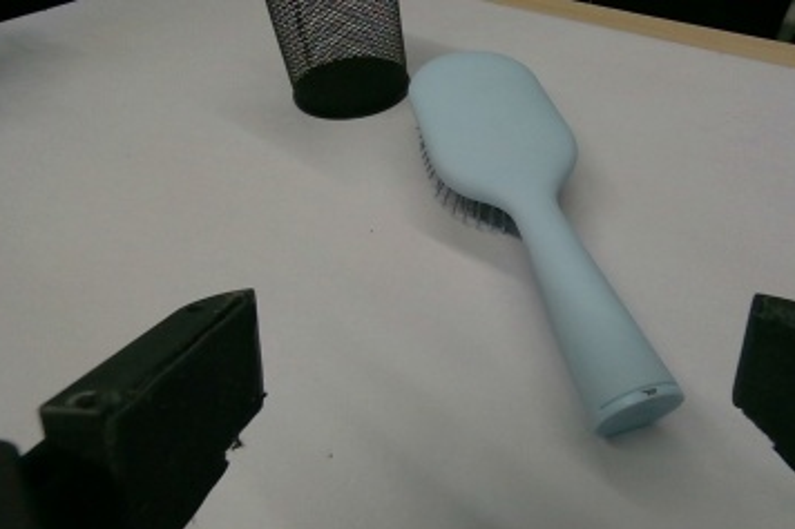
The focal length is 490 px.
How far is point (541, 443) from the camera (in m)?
0.164
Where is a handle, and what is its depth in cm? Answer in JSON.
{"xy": [628, 385], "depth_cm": 15.0}
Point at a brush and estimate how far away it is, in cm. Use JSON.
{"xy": [499, 146], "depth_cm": 22.6}
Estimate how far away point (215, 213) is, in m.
0.263
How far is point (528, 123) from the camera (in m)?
0.236
